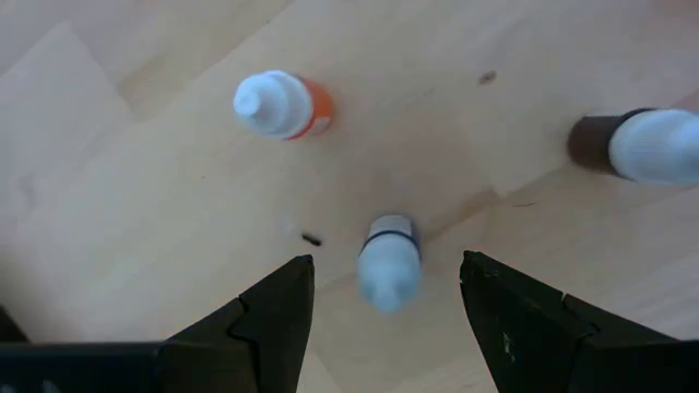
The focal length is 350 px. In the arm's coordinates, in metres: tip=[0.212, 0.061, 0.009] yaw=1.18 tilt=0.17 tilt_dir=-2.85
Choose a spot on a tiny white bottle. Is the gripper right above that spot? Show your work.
Tiny white bottle: at (389, 255)
Going straight down, the gripper lands at: (385, 261)
Offset right in the image ≈ 0.002 m
Offset up in the image ≈ 0.008 m
Image right, in the arm's axes = (cos(yaw), sin(yaw)) = (cos(1.18), sin(1.18)) = (0.381, 0.925)
Image up, in the arm's axes = (-sin(yaw), cos(yaw)) = (-0.925, 0.381)
Move = offset right · image right + offset up · image up = 0.002 · (0.381, 0.925) + 0.008 · (-0.925, 0.381) = (-0.007, 0.005) m
Target = tip + move = (0.212, 0.061) + (-0.007, 0.005) = (0.205, 0.066) m
Distance to move = √((-0.007)² + 0.005²) = 0.009 m
Lined up (within 0.02 m)? 0.009 < 0.02, so yes
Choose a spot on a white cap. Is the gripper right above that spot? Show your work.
White cap: at (273, 102)
Going straight down, the gripper lands at: (385, 261)
Offset right in the image ≈ -0.026 m
Offset up in the image ≈ 0.048 m
Image right, in the arm's axes = (cos(yaw), sin(yaw)) = (cos(1.18), sin(1.18)) = (0.381, 0.925)
Image up, in the arm's axes = (-sin(yaw), cos(yaw)) = (-0.925, 0.381)
Move = offset right · image right + offset up · image up = -0.026 · (0.381, 0.925) + 0.048 · (-0.925, 0.381) = (-0.054, -0.006) m
Target = tip + move = (0.212, 0.061) + (-0.054, -0.006) = (0.158, 0.055) m
Distance to move = √((-0.054)² + (-0.006)²) = 0.054 m
Lined up (within 0.02 m)? 0.054 ≥ 0.02, so no
